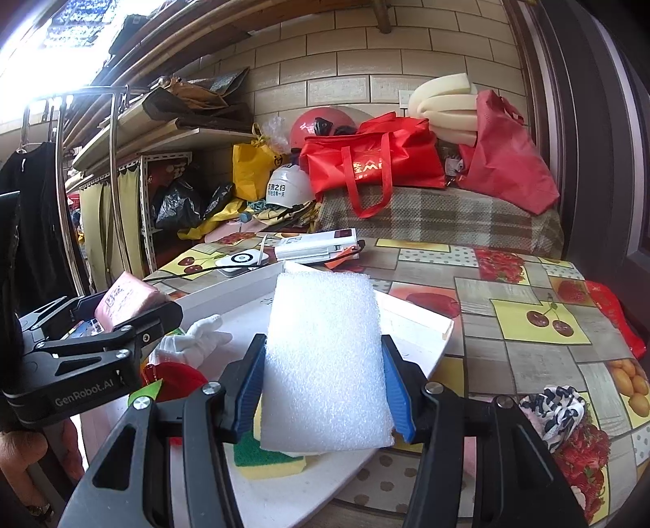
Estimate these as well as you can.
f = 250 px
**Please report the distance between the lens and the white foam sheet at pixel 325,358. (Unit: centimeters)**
10.4 cm

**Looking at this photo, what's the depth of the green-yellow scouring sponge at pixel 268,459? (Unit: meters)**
0.112 m

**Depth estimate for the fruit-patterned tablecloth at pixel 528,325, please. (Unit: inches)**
9.6 in

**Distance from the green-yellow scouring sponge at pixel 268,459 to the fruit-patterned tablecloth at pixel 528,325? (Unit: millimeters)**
334 mm

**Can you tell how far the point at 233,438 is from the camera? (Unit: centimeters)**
6.2 cm

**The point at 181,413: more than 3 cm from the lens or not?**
yes

